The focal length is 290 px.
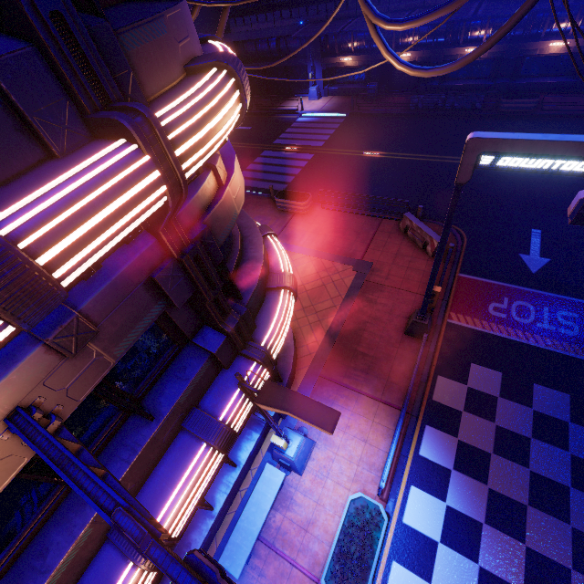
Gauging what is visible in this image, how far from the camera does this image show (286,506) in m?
8.48

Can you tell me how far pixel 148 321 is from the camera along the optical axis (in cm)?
433

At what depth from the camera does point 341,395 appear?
1023 centimetres

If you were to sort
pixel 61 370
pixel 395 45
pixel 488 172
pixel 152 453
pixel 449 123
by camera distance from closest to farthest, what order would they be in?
1. pixel 61 370
2. pixel 152 453
3. pixel 488 172
4. pixel 449 123
5. pixel 395 45

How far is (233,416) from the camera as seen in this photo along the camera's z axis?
575 cm

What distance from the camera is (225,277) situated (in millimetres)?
6695

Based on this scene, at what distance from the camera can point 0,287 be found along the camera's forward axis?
202cm

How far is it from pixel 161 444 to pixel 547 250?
16.3m

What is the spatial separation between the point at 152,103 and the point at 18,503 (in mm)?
5662

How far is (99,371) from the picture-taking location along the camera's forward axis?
387cm

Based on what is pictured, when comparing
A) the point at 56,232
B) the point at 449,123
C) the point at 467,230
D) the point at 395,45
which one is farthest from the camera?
the point at 395,45

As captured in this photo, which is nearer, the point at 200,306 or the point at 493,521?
the point at 200,306

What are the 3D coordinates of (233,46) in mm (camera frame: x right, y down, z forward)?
(-5987, -24923, 29703)

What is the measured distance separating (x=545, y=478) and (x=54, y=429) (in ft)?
37.2

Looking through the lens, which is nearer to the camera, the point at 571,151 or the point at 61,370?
the point at 61,370

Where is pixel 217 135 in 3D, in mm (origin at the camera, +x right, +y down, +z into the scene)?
(-933, -1963, 3662)

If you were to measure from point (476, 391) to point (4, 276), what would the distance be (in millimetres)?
11730

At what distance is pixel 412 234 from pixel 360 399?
334 inches

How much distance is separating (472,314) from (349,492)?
26.1ft

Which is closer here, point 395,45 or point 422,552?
point 422,552

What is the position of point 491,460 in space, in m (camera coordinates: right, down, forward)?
(5.80, 4.90, 8.50)

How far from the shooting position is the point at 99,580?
4.44 m

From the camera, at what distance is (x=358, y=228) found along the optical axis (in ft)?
51.4
